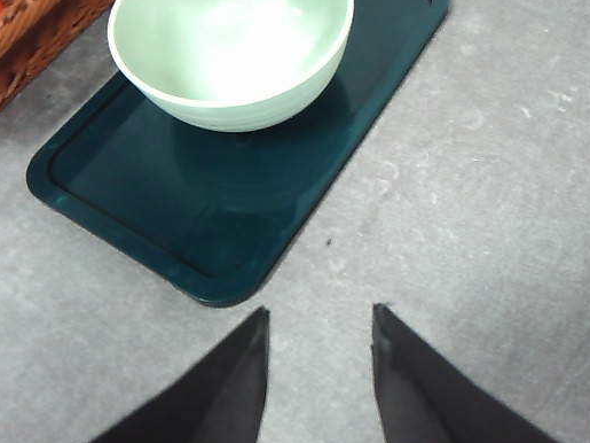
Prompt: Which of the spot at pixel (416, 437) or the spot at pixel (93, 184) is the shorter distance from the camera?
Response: spot at pixel (416, 437)

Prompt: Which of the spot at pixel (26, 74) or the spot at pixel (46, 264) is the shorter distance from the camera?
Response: spot at pixel (46, 264)

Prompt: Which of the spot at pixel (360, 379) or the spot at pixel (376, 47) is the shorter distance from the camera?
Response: spot at pixel (360, 379)

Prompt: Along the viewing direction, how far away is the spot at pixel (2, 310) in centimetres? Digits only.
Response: 28.4

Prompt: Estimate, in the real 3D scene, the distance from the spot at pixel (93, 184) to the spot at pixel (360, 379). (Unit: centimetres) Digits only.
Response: 18.7

